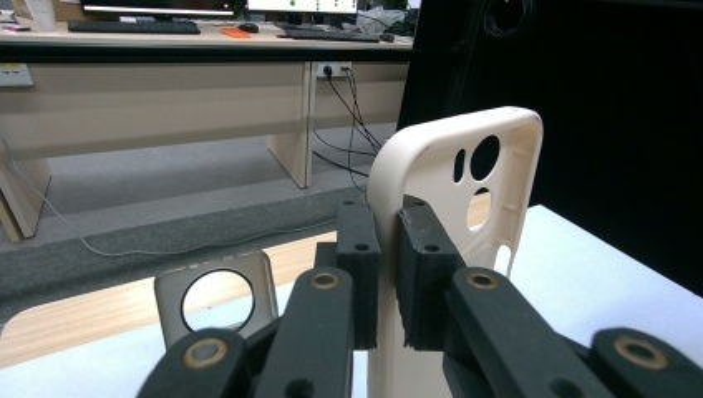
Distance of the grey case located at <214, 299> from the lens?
0.44 m
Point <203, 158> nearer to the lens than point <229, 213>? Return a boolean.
False
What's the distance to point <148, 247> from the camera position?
1.46 m
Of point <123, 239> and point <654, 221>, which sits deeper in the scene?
Point <123, 239>
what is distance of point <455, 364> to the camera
0.07 m
